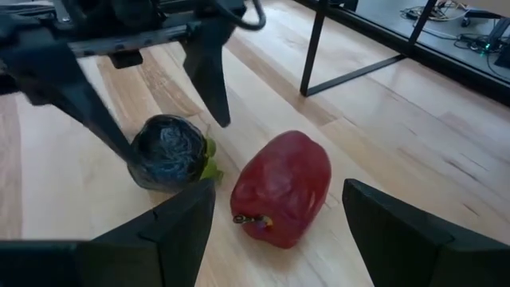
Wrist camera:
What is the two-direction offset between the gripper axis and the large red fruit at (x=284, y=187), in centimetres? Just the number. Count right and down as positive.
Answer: [0.6, 2.4]
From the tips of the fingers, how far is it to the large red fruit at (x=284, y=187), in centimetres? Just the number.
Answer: 5.0
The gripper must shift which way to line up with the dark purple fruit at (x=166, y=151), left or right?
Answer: left
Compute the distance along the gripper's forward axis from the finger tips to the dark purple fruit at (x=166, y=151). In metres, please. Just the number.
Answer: 0.071
